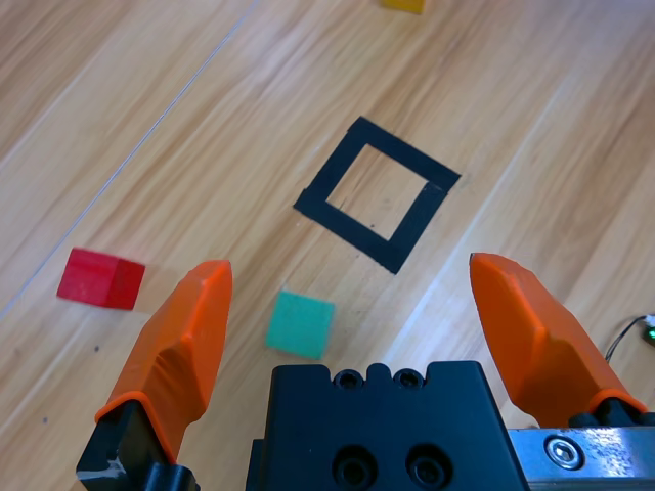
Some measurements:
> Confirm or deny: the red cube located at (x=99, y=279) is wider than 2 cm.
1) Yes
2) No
1) Yes
